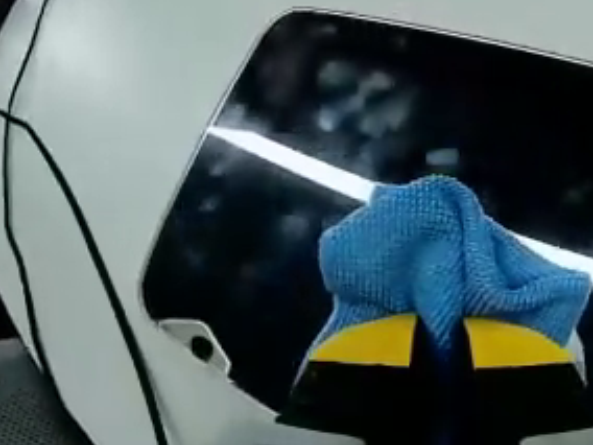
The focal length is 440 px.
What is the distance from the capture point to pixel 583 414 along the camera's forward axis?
62 millimetres

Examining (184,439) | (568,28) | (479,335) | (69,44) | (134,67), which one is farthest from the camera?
(69,44)

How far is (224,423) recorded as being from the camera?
16.5 centimetres

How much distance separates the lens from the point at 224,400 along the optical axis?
0.166m

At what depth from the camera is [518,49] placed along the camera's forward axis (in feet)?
0.461

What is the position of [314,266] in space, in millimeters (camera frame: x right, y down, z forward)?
(6, 16, 158)

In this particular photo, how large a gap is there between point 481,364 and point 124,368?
0.171 meters

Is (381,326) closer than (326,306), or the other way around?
(381,326)

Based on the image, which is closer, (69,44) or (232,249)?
(232,249)

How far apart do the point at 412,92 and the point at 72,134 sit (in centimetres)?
22.5

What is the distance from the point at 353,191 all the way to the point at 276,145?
0.041 meters

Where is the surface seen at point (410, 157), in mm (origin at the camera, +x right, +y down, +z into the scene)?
(40, -23, 151)

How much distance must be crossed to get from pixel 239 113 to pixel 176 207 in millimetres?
52

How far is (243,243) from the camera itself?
6.88 inches

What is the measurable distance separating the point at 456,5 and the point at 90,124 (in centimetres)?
22.6

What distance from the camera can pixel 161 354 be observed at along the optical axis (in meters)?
0.186

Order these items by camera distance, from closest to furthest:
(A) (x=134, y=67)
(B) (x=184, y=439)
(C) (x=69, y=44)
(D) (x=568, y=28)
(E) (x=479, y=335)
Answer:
(E) (x=479, y=335)
(D) (x=568, y=28)
(B) (x=184, y=439)
(A) (x=134, y=67)
(C) (x=69, y=44)

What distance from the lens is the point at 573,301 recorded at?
0.328 feet

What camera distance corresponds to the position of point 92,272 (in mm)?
220

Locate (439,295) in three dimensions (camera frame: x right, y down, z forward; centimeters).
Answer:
(3.5, 2.0, 10.8)

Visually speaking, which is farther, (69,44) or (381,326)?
(69,44)

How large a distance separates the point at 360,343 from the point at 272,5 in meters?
0.181

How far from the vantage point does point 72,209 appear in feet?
0.795
